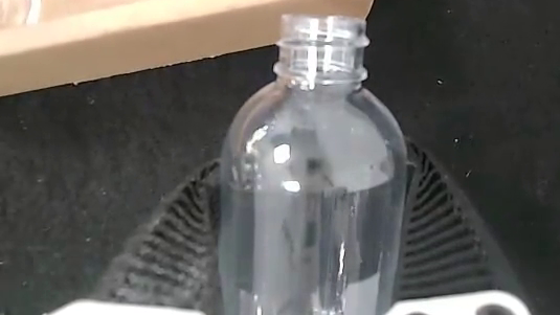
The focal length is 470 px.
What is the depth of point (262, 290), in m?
0.106
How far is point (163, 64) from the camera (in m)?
0.165
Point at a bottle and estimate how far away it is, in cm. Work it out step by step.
Location: (315, 157)
Edge pixels: (221, 184), (404, 189)
Apparent span = √((404 - 221)² + (189 - 184)²) = 183 px
True span ≈ 4.3 cm
Depth = focal length · true span / apparent span = 470 · 4.3 / 183 = 11.0 cm
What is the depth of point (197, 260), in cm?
9.6
